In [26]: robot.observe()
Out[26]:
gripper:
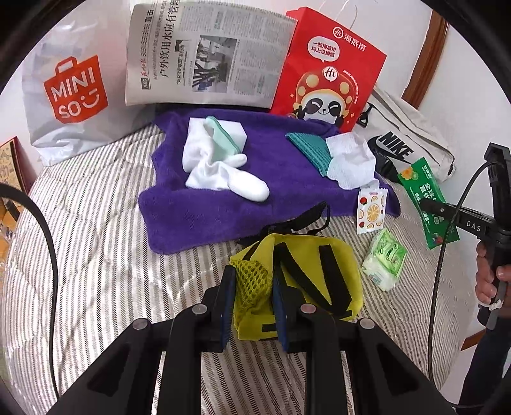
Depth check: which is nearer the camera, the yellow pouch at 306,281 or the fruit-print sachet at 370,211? Looks like the yellow pouch.
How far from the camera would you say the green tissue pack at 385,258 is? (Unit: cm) The green tissue pack at 385,258 sits about 19.4 cm away.
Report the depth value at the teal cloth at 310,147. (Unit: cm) Its depth is about 30.8 cm.
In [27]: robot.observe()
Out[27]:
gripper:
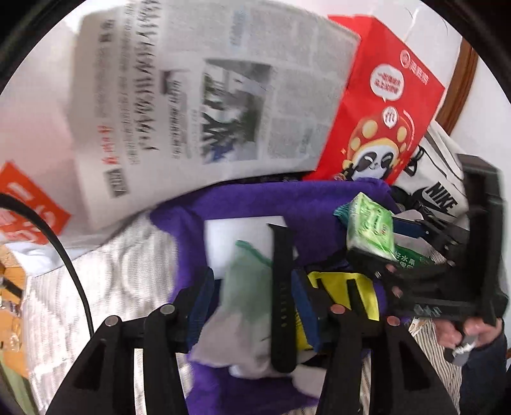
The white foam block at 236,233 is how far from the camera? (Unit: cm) 17.8 cm from the camera.
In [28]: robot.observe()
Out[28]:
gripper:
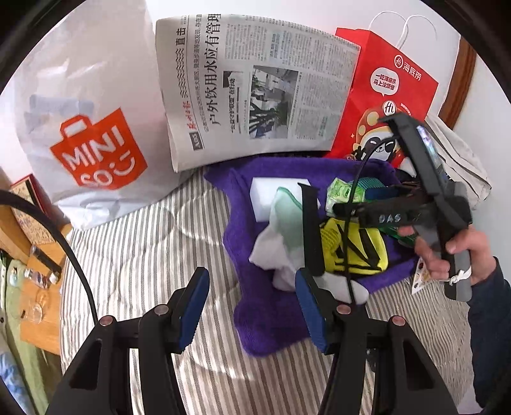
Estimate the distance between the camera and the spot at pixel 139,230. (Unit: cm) Around 22.5 cm.
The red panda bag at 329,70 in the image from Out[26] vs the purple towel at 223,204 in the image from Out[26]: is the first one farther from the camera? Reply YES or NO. YES
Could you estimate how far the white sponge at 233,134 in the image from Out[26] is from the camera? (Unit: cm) It's about 25.0 cm away.
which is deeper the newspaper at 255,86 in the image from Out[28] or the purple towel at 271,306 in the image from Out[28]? The newspaper.
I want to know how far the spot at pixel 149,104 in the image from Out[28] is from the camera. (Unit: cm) 13.6 cm.
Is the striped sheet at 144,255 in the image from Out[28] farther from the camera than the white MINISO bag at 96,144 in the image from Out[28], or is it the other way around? That's the striped sheet.
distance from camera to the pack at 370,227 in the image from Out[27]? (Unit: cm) That's 16.7 cm.
